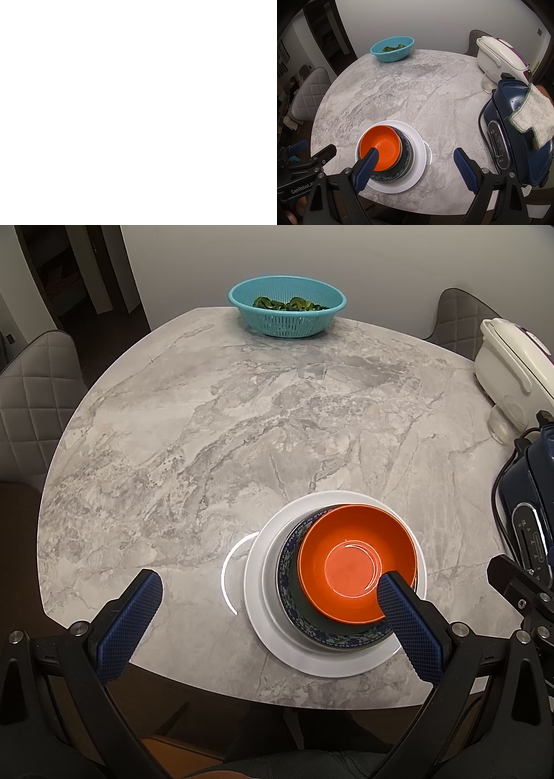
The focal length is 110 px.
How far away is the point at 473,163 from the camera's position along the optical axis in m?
0.079

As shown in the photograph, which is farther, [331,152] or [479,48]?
[479,48]

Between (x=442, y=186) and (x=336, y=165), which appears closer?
(x=442, y=186)

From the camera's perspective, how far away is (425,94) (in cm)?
40.0

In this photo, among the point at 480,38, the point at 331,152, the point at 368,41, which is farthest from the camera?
the point at 368,41

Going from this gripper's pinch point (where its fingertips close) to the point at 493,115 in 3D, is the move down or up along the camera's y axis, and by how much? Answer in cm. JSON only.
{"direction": "up", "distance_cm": 4.8}

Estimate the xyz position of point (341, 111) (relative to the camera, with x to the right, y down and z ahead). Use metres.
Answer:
(-0.342, -0.037, 0.398)

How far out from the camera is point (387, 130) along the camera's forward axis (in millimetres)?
257

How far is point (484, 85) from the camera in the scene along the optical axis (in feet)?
1.273

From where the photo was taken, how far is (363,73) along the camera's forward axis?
0.505 metres

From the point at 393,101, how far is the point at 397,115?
0.218 ft

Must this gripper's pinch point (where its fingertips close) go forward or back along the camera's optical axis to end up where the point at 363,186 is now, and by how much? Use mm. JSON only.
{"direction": "back", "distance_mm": 60}

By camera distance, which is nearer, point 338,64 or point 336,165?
point 336,165

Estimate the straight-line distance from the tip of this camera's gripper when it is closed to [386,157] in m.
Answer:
0.155

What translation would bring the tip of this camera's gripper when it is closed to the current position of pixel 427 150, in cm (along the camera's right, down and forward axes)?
(3.3, 5.5, 17.7)

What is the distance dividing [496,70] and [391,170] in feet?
1.784

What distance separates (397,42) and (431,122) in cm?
59.5

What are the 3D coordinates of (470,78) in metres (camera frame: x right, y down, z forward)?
(0.262, -0.200, 0.437)

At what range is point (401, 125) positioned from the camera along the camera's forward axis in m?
0.325

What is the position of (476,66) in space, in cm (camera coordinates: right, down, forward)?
(34.9, -30.1, 48.2)

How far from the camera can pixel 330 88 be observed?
0.493 metres

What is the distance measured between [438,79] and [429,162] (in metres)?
0.338

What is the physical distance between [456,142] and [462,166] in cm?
23.2

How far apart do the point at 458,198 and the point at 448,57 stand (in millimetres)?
665

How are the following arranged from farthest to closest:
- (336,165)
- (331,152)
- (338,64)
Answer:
(338,64), (336,165), (331,152)

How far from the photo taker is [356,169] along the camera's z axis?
7.2cm

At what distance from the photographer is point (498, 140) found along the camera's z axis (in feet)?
0.777
